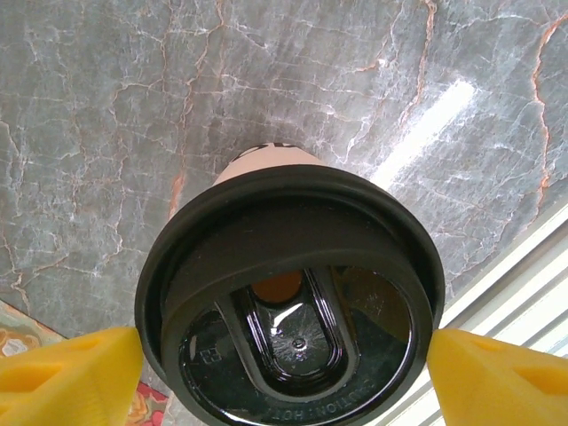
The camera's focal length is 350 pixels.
For this photo, is the black lid seen at (186, 266) or point (325, 147) closer to the camera?
the black lid seen at (186, 266)
Distance of the coffee seen at (288, 266) relative to the black lid seen at (186, 266)? No need to be exact.
approx. 28 mm
Depth estimate for the coffee seen at (288, 266), please. No need to be exact.
approx. 73 mm
